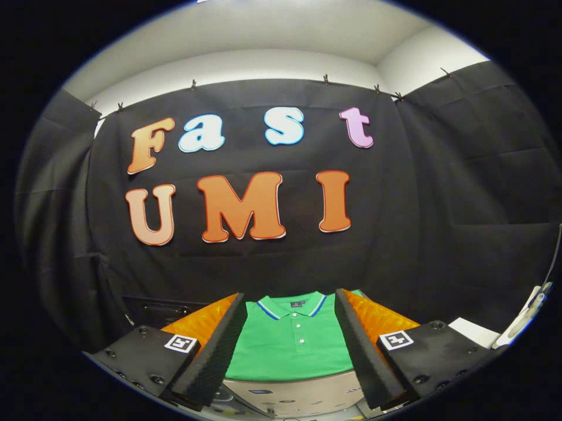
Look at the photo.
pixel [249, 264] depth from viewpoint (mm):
824
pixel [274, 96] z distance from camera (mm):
887
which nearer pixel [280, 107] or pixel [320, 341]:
pixel [320, 341]
